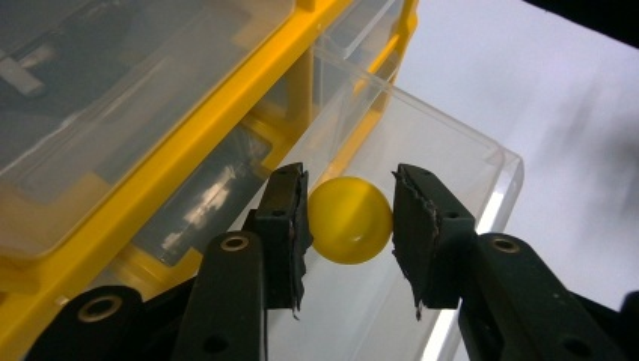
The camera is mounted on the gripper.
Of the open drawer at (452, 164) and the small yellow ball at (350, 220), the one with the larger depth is the open drawer.
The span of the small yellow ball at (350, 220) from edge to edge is 2.4 centimeters.
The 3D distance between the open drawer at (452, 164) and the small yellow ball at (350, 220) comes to 7.4 centimeters.
